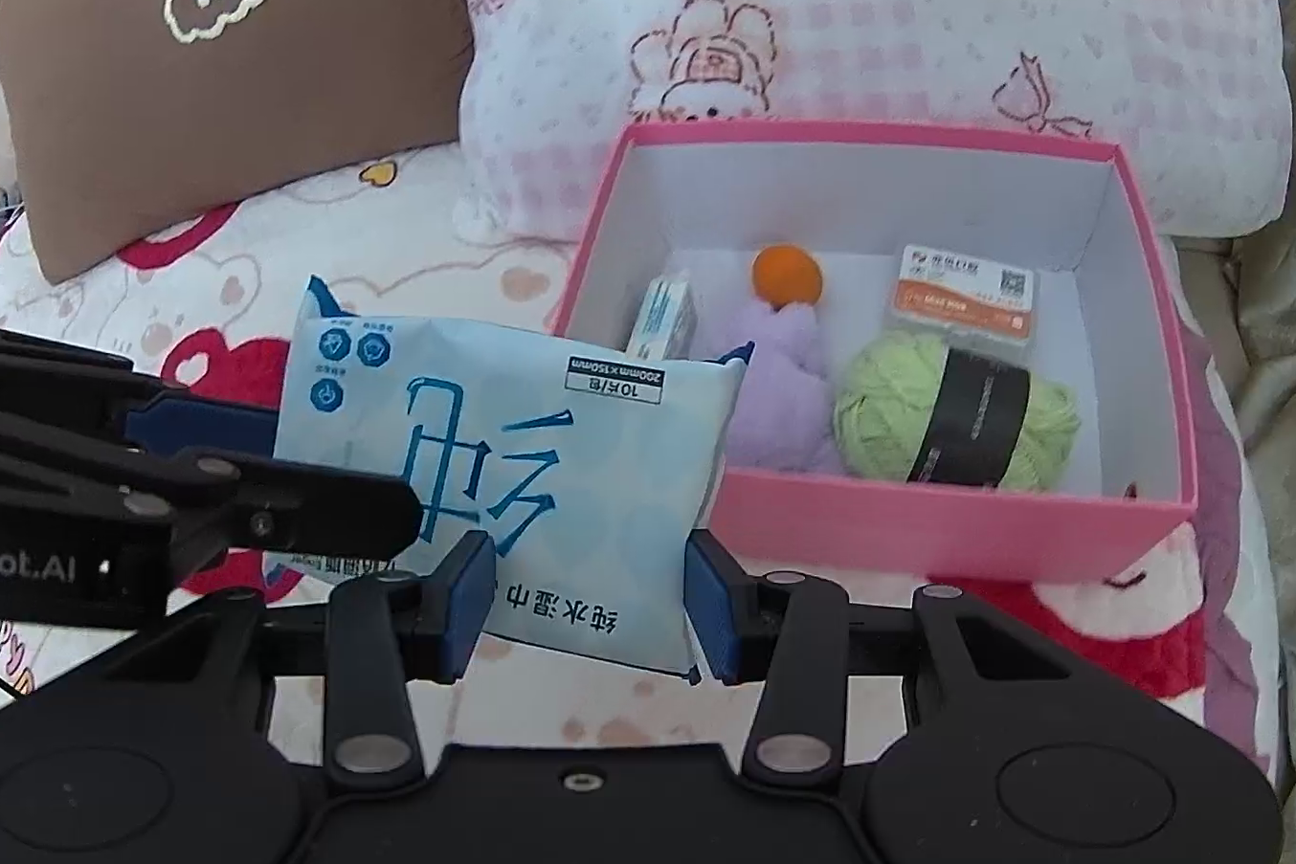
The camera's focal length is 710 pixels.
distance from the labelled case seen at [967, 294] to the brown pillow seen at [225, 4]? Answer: My estimate is 22.6 inches.
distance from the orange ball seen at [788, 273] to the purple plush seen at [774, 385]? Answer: My estimate is 2.9 inches.
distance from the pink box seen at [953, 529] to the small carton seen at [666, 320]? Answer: My estimate is 7.5 inches.
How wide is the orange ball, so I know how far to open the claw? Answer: Probably around 1.6 inches.
